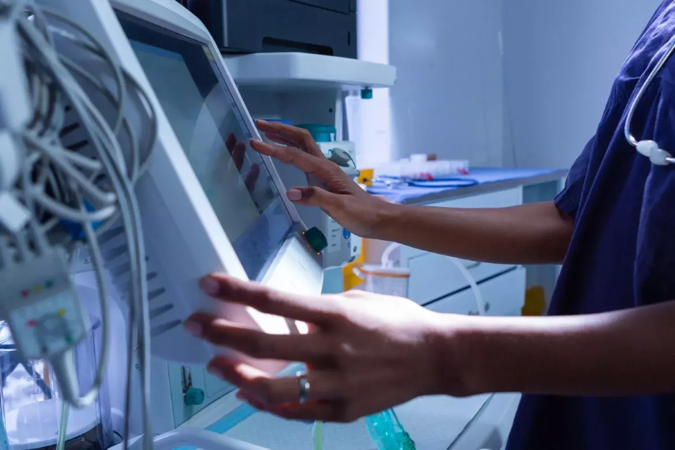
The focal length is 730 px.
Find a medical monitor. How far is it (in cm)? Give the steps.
Location: (214, 140)
Edge pixels: (121, 13), (273, 258)
Span in the image = √((273 - 121)² + (258 - 13)²) = 288 px
Physical span ≈ 26.3 cm
Distance = focal length × physical span / span in the image = 730 × 26.3 / 288 = 66.7 cm
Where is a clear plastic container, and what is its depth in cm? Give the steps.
Location: (384, 279)
Edge pixels: (354, 272), (407, 284)
Span in the image = √((407 - 354)² + (284 - 272)²) = 54 px
Physical span ≈ 9.3 cm
Distance = focal length × physical span / span in the image = 730 × 9.3 / 54 = 125.7 cm
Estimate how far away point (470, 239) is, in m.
0.845
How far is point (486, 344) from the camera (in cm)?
50.7
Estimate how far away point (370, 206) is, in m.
0.827
